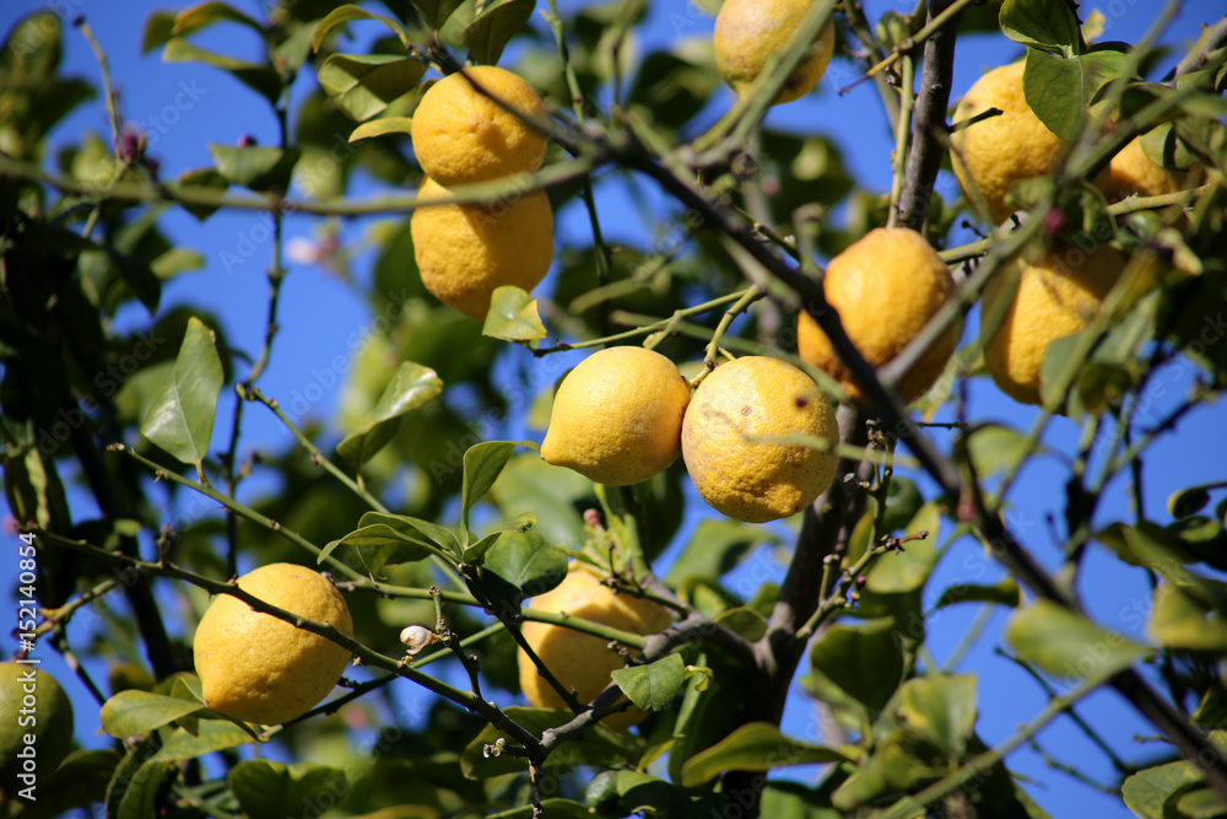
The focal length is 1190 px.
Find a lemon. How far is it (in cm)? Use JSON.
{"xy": [884, 308], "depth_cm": 44.9}
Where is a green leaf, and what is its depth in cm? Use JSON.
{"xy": [753, 754], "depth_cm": 46.2}
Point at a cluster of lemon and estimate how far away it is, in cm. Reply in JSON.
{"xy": [471, 156], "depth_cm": 59.1}
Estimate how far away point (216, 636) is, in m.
0.573
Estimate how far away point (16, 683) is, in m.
0.616
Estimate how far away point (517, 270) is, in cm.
64.5
